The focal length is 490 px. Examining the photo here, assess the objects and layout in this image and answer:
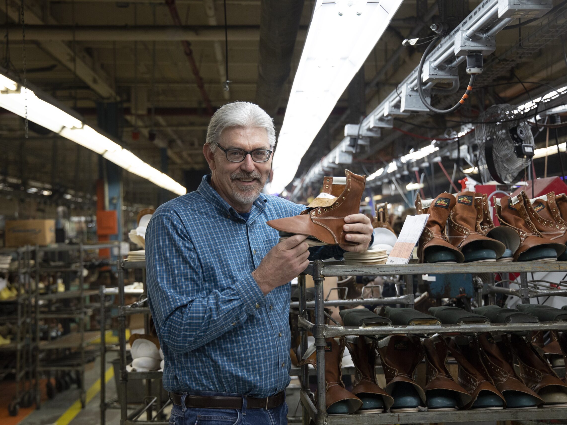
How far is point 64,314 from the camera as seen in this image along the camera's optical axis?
6.07 metres

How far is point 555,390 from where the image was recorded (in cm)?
204

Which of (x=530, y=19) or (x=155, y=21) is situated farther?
(x=155, y=21)

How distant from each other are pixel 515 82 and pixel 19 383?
22.1 ft

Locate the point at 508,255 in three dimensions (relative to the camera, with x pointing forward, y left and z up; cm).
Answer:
(195, -89, -17)

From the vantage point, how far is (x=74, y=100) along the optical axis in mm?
8906

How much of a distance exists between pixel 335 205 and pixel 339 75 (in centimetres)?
229

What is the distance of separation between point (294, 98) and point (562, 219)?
9.12 ft

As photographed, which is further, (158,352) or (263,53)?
(263,53)

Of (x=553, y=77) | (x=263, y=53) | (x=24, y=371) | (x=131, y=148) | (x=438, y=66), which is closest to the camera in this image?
(x=438, y=66)

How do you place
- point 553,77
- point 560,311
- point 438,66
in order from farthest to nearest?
point 553,77 → point 438,66 → point 560,311

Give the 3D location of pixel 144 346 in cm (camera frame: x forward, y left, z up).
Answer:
(322, 92, -89)

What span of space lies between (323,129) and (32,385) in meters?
7.14

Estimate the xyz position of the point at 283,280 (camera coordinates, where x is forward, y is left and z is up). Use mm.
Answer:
(1589, 1, -222)

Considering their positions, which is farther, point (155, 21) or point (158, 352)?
point (155, 21)

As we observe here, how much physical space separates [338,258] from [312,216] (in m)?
0.49

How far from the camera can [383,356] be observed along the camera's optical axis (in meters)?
2.21

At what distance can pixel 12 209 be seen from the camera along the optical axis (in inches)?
877

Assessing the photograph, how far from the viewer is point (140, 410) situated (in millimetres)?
3693

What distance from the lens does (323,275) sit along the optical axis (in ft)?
6.17

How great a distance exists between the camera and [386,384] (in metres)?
2.19

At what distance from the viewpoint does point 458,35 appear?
2.61m

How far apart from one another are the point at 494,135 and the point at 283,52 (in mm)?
1931
